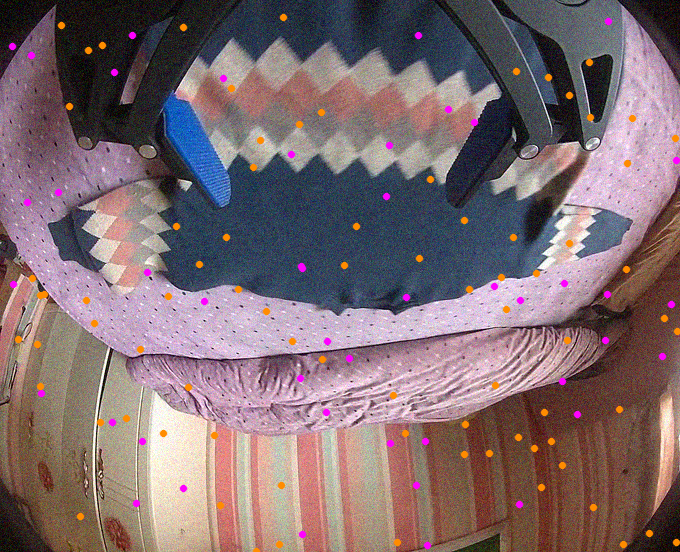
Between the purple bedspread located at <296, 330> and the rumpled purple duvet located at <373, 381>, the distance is 0.256 m.
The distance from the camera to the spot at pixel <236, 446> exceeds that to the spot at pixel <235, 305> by 0.797 m.
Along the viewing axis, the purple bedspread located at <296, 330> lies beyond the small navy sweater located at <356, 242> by 0.212 m.
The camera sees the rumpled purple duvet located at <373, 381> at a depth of 0.662 m.
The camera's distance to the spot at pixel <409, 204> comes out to 0.321 m.
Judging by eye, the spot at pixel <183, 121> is 0.064 m from the camera.
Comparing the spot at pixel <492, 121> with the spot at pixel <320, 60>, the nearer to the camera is the spot at pixel <492, 121>.
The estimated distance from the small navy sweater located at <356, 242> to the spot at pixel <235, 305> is 0.276 m.
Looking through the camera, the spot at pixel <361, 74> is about 0.187 m away.
